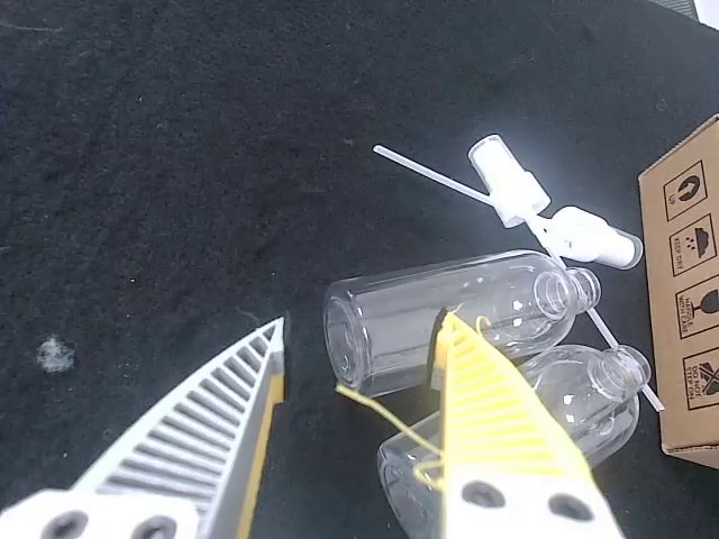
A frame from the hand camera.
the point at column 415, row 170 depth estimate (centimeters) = 24.8
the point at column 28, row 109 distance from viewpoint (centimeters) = 20.8
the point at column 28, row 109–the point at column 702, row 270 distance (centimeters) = 29.5
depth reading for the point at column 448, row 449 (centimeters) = 9.3
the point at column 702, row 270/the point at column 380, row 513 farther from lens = point at column 702, row 270
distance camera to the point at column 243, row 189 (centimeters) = 21.7
